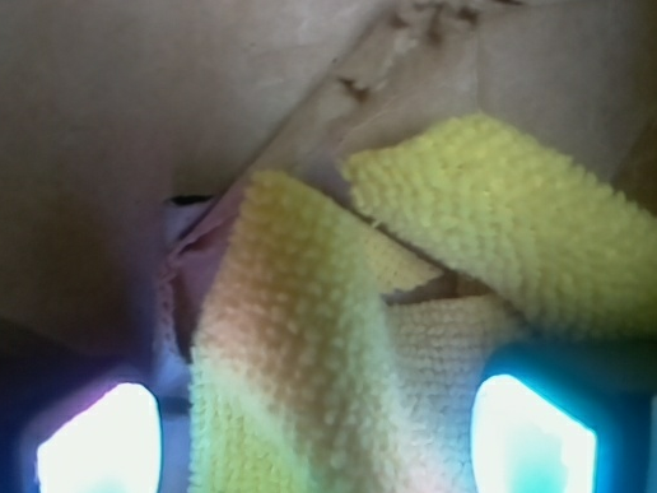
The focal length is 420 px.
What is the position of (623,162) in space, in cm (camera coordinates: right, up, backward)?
(7.0, 2.0, -9.9)

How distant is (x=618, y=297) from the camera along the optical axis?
0.255ft

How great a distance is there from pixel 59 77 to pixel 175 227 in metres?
0.03

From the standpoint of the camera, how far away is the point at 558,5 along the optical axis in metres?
0.08

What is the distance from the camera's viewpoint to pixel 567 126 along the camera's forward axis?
93 millimetres

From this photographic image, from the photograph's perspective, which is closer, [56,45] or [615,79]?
[56,45]

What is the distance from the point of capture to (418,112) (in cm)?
7.9

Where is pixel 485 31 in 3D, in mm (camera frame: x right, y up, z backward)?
(31, 42, -82)

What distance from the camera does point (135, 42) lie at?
0.07 m

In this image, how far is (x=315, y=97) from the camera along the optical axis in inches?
3.01

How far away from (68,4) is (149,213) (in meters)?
0.04

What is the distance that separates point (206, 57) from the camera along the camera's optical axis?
7.3 cm

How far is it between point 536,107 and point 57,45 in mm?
94

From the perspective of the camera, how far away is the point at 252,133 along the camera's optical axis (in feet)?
0.25

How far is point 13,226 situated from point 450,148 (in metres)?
0.08

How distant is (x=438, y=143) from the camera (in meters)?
0.08

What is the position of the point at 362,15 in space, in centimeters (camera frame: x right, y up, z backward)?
(0.6, 4.2, -7.6)

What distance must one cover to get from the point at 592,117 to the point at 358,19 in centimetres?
5.8

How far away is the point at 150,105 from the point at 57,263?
3.5 centimetres
